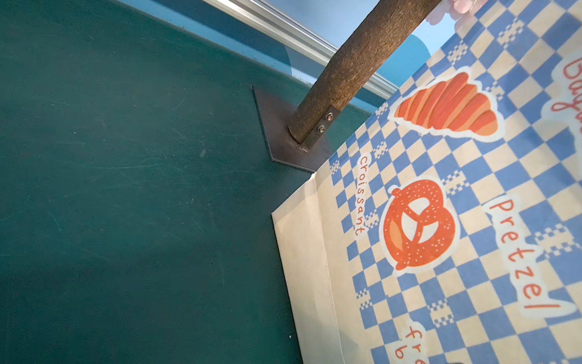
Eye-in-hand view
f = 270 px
1. dist pixel (x=251, y=186) to pixel (x=294, y=283)? Measure in cm. Leave out the unit.
11.6
2. Quick check: how far is pixel (x=289, y=93) from pixel (x=486, y=257)? Measure in cm. Leave out the unit.
41.3
3. How far is pixel (x=289, y=93) from where the picture was taken? Measure in cm. Leave out the unit.
48.2
4. Hey, which is nearer the camera, pixel (x=251, y=319) or pixel (x=251, y=186)?
pixel (x=251, y=319)
5. What distance separates pixel (x=486, y=257) from the camera? Measure in cm. Leave out the unit.
12.2
6. At what distance from the camera does pixel (x=532, y=87) appear? Measure in cm. Leave out the unit.
12.8
7. Check whether pixel (x=454, y=214) lies at a greater depth than pixel (x=294, y=283).
no
8. What distance separates pixel (x=251, y=319) from pixel (x=532, y=87)? Measure in cm. Leave out the unit.
24.0
